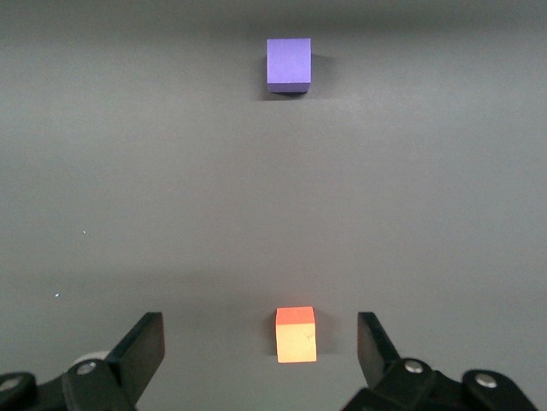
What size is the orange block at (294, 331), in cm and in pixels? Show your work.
Actual span ≈ 8.3 cm
Opposite edges: (294, 307), (296, 362)
Span in the image = √((296 - 294)² + (362 - 307)²) = 55 px
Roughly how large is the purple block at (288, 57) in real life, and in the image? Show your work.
Actual span ≈ 7.7 cm
Opposite edges: (288, 38), (288, 93)
Span in the image = 93 - 38 = 55 px
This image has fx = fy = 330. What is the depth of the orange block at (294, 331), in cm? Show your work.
Distance from the camera = focal length × actual span / span in the image = 330 × 8.3 / 55 = 49.8 cm
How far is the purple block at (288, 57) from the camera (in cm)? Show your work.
Distance from the camera = focal length × actual span / span in the image = 330 × 7.7 / 55 = 46.2 cm
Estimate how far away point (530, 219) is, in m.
0.53
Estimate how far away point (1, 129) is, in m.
0.55
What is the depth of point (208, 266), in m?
0.56
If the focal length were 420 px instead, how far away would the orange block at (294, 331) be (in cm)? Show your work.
Distance from the camera = focal length × actual span / span in the image = 420 × 8.3 / 55 = 63.4 cm
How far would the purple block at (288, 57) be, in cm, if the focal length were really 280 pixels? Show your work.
Distance from the camera = focal length × actual span / span in the image = 280 × 7.7 / 55 = 39.2 cm
